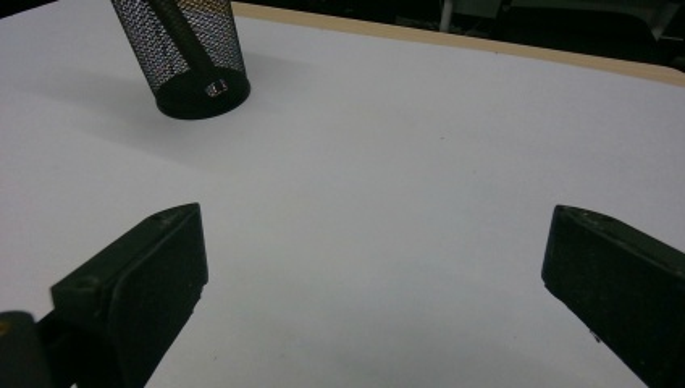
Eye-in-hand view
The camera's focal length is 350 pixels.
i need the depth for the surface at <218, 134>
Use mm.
276 mm

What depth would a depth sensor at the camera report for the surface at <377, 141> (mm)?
267 mm

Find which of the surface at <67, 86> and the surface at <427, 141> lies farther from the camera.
the surface at <67, 86>

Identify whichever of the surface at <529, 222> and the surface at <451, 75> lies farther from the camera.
the surface at <451, 75>

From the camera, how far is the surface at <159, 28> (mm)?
239 mm

